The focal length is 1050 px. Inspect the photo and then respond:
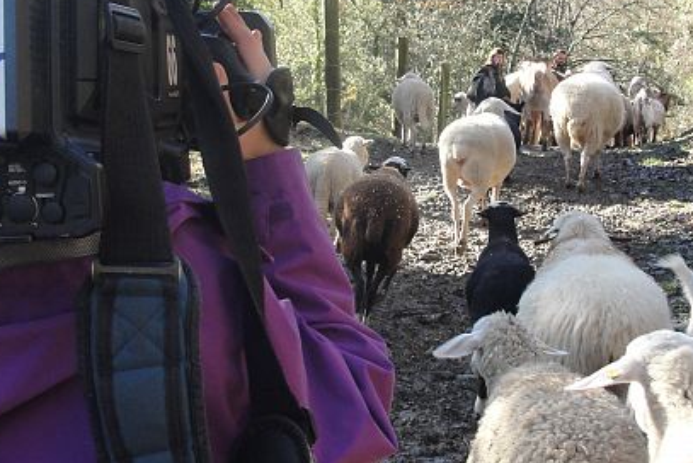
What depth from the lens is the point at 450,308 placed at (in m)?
9.16

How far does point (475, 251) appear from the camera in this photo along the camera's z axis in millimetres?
11031

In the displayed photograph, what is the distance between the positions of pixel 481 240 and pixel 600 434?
739cm

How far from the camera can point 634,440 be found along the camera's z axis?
161 inches

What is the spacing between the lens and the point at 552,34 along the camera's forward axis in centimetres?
2741

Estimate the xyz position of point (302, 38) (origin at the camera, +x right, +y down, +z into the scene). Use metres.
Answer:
(-1.30, -5.78, 31.52)

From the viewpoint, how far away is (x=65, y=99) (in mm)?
1164

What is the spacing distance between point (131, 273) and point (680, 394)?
3.01 metres

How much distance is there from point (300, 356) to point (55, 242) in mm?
346

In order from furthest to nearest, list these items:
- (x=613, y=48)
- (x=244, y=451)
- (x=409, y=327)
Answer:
(x=613, y=48), (x=409, y=327), (x=244, y=451)

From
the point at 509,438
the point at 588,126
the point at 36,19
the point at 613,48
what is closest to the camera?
the point at 36,19

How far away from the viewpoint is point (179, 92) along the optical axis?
136 centimetres

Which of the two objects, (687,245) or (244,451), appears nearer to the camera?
(244,451)

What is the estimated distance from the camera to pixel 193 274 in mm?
1223

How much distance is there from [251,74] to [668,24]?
30787mm

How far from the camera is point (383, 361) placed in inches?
60.4

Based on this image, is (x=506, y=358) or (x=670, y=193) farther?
(x=670, y=193)

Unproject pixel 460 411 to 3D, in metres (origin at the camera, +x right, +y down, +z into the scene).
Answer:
(0.75, 1.18, 6.91)

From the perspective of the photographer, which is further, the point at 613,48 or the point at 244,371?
the point at 613,48

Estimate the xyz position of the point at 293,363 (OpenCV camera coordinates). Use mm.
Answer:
(-64, 164, 1334)

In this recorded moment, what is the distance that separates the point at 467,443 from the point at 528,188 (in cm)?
859

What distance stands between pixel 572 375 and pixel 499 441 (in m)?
0.70

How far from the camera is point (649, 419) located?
382cm
